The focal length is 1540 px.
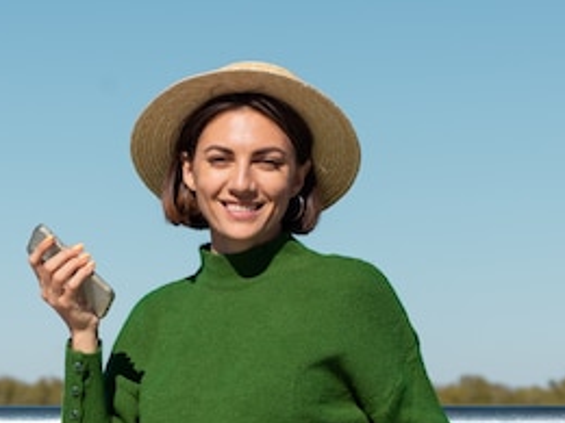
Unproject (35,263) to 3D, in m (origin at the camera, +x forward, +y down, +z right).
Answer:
(2.40, 0.08, -0.39)

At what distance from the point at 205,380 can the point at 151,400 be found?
0.36ft

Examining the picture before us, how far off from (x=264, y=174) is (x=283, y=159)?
52 mm

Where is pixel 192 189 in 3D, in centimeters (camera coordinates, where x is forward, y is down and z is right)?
(266, -4, -16)

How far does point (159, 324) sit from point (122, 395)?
135mm

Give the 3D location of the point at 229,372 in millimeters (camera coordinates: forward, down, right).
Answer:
(2395, 250, -83)

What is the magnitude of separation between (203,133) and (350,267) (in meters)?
0.34

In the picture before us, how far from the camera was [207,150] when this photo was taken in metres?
2.53

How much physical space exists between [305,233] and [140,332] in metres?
0.33

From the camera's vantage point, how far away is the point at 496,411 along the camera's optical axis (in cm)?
316

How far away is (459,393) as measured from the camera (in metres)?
79.0

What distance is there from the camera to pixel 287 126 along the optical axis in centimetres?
256

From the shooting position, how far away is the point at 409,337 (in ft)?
8.20

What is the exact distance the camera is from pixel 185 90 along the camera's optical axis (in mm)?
2571

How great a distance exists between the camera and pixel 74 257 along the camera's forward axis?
2390 mm

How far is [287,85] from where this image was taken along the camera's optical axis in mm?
2532

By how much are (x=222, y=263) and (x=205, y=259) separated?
0.05m

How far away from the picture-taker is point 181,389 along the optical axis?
242 centimetres
